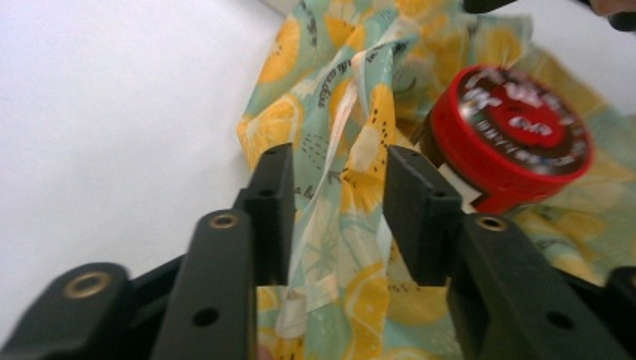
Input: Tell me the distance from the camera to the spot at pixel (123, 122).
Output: That's 18.1 cm.
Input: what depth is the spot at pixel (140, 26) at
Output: It's 22.4 cm away.
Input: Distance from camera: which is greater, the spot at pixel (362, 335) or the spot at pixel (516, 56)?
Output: The spot at pixel (516, 56) is the farther one.
